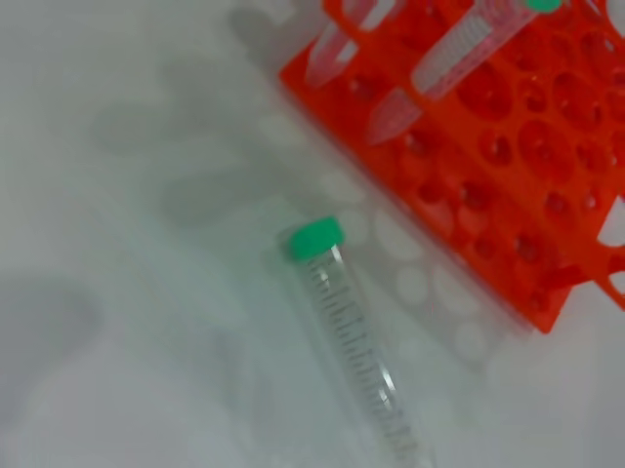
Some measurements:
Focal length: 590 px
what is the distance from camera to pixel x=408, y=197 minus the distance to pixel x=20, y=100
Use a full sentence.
Relative to pixel x=20, y=100, pixel x=408, y=197 is further back by 4.7 cm.
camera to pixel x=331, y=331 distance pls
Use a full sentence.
Pixel x=331, y=331 lies at roughly 23.2 cm from the camera.
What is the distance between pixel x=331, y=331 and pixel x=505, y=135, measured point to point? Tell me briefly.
Straight-line distance, pixel x=331, y=331 to pixel x=505, y=135: 10.2 cm.
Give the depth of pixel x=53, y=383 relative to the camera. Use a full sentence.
Pixel x=53, y=383 is at a depth of 19.2 cm.
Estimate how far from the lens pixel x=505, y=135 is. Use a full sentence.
Pixel x=505, y=135 sits 23.1 cm from the camera.
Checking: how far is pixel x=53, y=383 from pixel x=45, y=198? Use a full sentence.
A string stretched from pixel x=53, y=383 to pixel x=45, y=198 would measure 6.3 cm.
